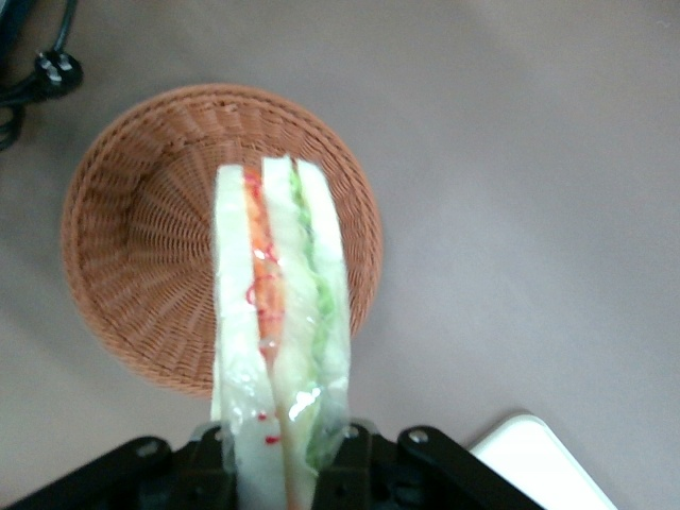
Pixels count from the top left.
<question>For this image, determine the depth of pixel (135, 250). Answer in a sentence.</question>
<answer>It's 41.1 centimetres away.</answer>
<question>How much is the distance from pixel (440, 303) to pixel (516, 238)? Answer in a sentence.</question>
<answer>I'd say 10.9 centimetres.</answer>
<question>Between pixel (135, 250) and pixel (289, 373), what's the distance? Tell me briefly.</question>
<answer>Just about 36.5 centimetres.</answer>
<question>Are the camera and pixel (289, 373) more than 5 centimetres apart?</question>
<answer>yes</answer>
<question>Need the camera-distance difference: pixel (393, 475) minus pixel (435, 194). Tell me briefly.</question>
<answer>Looks like -33.2 centimetres.</answer>
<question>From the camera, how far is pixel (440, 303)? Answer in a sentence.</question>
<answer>Pixel (440, 303) sits about 45.1 centimetres away.</answer>
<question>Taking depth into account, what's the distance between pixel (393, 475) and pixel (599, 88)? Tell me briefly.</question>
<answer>Approximately 48.0 centimetres.</answer>
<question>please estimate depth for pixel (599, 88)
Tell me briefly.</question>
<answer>Around 43.3 centimetres.</answer>
